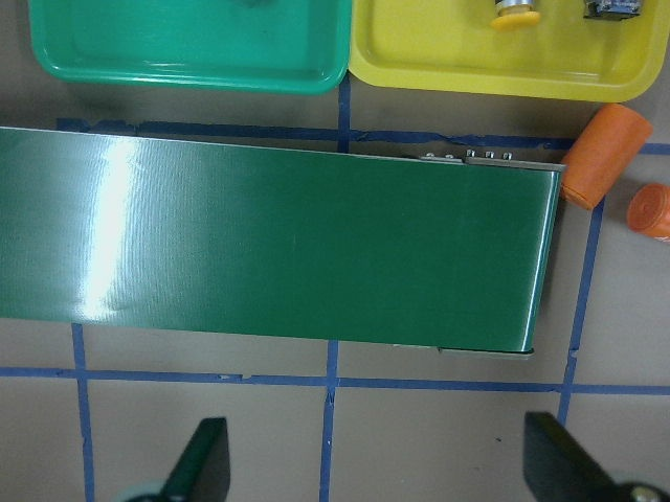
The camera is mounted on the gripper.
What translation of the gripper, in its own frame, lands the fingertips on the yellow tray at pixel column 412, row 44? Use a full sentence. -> The hand-frame displacement from the fingertips to the yellow tray at pixel column 412, row 44 is 5.1 cm right, 20.2 cm up and 27.1 cm forward.
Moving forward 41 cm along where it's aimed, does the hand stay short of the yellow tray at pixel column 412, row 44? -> No.
